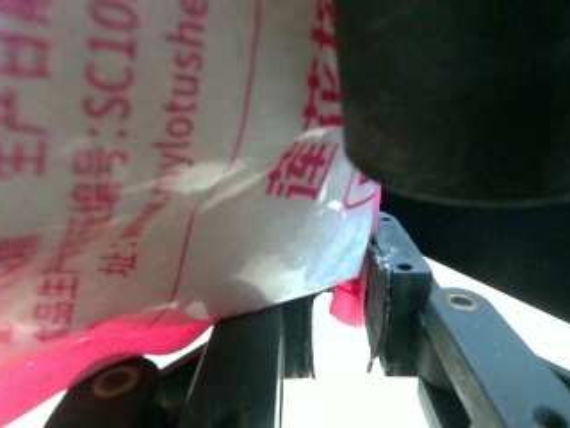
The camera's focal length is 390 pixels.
What distance is the spot at (431, 329) from the camera at?
A) 6.9 centimeters
B) 51.2 centimeters
C) 13.4 centimeters
D) 26.2 centimeters
A)
Tell me how far into the scene the spot at (464, 336) sits, measured from the camera.
A) 3.1 centimeters
B) 6.0 centimeters
B)
Camera-to-spot at (269, 320) range?
A) 1.9 centimeters
B) 1.0 centimeters
C) 3.6 centimeters
D) 6.9 centimeters
D)
Roughly how far is the spot at (431, 329) from the spot at (269, 320) in the actual scene?
A) 2.9 centimeters
B) 1.4 centimeters
A)
What's the 3D distance the spot at (243, 373) to the spot at (278, 304)?
A) 16.7 centimeters
B) 3.8 centimeters
C) 7.9 centimeters
D) 1.8 centimeters
D)
